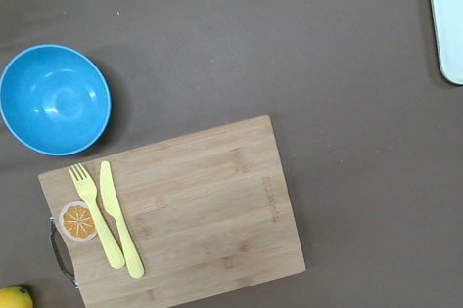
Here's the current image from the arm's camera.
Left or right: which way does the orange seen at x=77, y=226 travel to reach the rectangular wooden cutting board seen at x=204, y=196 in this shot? right
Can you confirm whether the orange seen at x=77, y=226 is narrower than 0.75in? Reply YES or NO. NO
